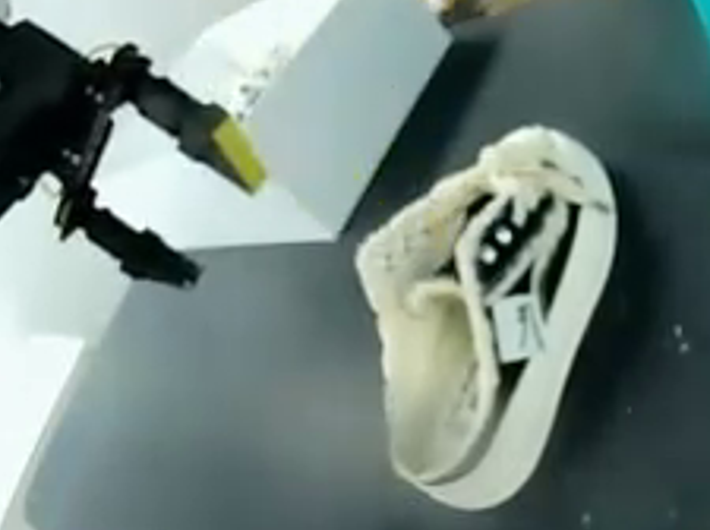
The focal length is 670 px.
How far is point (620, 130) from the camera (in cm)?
47.5
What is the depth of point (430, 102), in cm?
65.4
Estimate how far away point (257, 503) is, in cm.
47.4
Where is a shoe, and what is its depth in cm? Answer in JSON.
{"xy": [481, 282], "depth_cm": 34.6}
